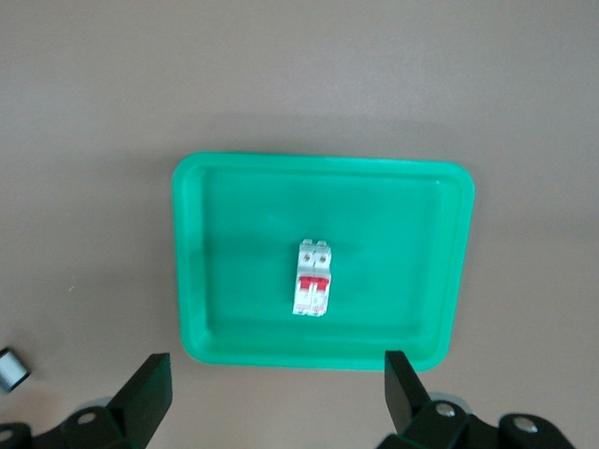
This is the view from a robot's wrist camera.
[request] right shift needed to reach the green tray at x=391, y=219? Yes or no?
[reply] Yes
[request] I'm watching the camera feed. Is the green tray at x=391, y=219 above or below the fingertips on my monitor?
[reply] Above
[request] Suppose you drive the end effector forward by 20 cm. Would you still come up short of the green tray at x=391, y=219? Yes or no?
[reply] Yes
